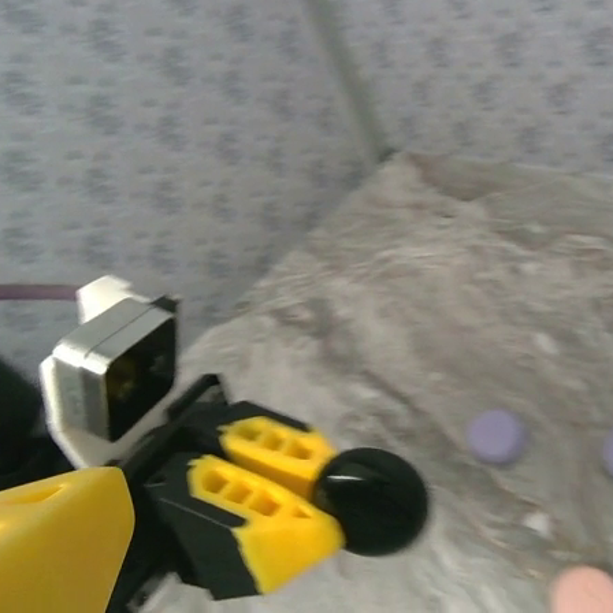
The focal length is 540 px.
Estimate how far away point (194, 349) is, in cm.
73.5
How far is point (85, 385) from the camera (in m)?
0.188
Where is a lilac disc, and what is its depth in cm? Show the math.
Pixel: (497, 435)
Endpoints: (479, 416), (515, 459)
Apparent size = √((515 - 479)² + (459 - 416)²) = 56 px
Physical size ≈ 4.8 cm
Depth = focal length × physical size / apparent size = 540 × 4.8 / 56 = 46.3 cm
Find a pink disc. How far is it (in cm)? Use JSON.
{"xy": [589, 593], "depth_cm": 35.6}
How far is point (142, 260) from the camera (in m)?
0.728
